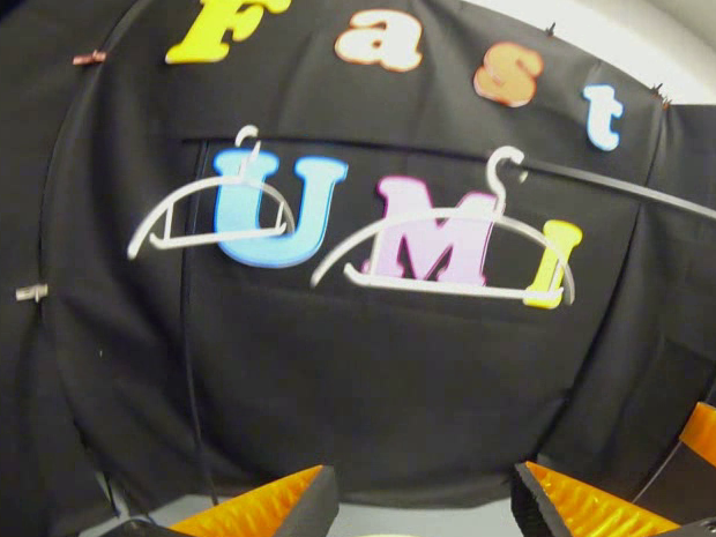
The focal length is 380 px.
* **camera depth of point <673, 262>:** 0.880 meters
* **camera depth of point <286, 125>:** 0.841 meters
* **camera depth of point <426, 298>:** 0.959 meters
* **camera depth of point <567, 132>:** 0.885 meters
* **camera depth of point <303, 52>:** 0.794 meters
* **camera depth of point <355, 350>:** 0.978 meters
